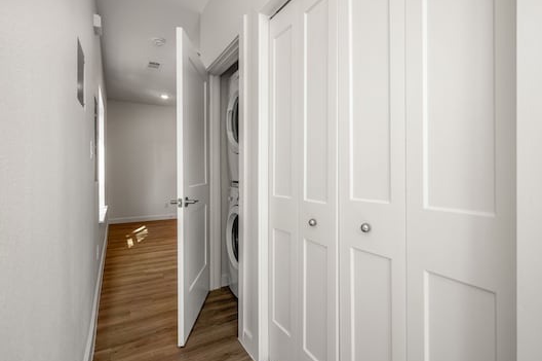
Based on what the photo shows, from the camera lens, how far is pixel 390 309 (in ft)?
3.29

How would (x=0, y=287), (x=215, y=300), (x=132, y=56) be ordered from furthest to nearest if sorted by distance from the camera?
(x=132, y=56) → (x=215, y=300) → (x=0, y=287)

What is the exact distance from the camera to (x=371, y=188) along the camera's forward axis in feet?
3.53

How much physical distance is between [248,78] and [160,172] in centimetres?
595

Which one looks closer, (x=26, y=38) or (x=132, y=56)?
(x=26, y=38)

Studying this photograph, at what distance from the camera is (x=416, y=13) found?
2.83 feet

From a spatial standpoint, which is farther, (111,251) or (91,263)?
(111,251)

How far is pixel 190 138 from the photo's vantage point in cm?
216

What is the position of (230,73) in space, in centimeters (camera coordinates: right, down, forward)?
(-39, -107, 283)

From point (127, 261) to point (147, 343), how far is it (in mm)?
2118

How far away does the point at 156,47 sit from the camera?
3796 millimetres

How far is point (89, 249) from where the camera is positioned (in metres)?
2.12

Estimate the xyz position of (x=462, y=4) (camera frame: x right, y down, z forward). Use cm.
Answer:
(54, -49, 75)

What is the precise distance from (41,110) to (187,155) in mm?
1216

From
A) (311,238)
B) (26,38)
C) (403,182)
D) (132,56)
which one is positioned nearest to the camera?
(26,38)

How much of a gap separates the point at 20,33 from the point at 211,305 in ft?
8.02

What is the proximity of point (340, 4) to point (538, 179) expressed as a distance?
100 cm

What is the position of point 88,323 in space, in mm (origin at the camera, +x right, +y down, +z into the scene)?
(-1139, 893, 1921)

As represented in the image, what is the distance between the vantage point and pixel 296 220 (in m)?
1.54

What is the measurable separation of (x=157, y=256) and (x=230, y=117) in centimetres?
243

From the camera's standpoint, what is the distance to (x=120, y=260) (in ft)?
13.1

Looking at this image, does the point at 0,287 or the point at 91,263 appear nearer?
the point at 0,287

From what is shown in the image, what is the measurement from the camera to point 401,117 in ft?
3.05
